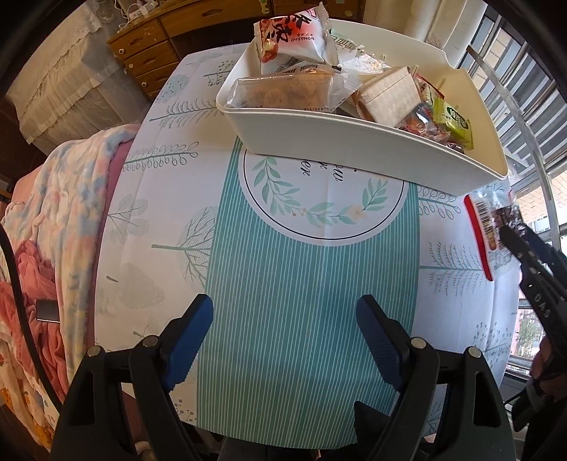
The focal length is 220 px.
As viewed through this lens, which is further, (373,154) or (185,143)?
(185,143)

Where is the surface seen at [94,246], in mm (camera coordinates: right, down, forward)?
(-495, 16, 416)

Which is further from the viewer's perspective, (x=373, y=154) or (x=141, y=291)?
(x=141, y=291)

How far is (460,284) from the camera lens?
0.640 feet

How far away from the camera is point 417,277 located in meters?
0.204

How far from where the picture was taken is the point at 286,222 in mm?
229

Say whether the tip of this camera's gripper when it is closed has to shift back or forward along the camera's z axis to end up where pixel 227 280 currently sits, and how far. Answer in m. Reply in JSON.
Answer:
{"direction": "forward", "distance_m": 0.093}

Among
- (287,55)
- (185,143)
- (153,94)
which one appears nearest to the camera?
(287,55)

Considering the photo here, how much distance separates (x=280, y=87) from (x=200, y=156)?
0.151m

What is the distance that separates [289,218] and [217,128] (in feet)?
0.557

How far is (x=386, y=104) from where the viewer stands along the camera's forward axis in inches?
7.11

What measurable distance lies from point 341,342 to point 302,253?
0.102m

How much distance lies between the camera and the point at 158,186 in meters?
0.256

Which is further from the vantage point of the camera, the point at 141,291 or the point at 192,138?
the point at 192,138

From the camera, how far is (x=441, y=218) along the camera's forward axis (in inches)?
8.37

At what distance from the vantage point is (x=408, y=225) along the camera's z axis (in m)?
0.216

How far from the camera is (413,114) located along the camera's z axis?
0.653ft

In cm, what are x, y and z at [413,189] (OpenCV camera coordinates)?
(15.8, -6.1, 22.2)

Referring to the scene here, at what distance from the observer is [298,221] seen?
0.748 ft

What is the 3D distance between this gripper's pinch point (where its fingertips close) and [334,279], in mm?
99

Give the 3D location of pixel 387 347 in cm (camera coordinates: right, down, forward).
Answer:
(4.3, 4.4, 7.4)

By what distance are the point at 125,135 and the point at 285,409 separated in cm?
70.6

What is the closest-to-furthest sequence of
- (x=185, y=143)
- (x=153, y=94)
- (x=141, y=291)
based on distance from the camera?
(x=141, y=291) → (x=185, y=143) → (x=153, y=94)

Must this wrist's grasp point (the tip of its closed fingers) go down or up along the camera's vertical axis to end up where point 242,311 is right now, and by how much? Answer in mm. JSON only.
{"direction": "down", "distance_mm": 39}

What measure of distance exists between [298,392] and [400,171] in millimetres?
264

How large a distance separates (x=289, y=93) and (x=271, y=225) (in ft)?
0.438

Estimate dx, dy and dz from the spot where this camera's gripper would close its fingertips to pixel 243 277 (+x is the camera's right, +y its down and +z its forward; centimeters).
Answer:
(-4.0, 0.4, 9.2)
